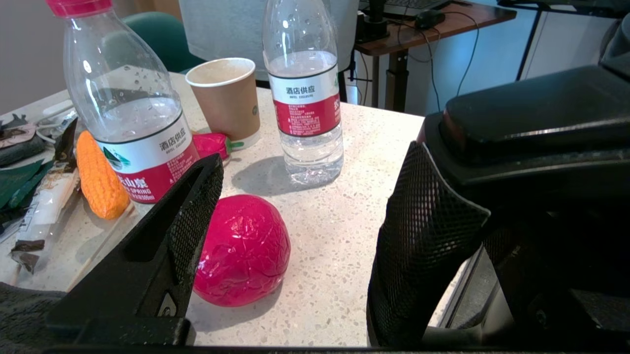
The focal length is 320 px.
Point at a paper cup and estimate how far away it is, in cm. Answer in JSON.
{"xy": [226, 96], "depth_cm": 35.3}
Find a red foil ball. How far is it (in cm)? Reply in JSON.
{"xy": [243, 250], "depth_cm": 20.3}
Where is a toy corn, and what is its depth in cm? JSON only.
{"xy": [99, 179], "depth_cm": 32.0}
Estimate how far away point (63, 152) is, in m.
0.383
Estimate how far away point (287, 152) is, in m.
0.325
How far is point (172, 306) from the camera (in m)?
0.081
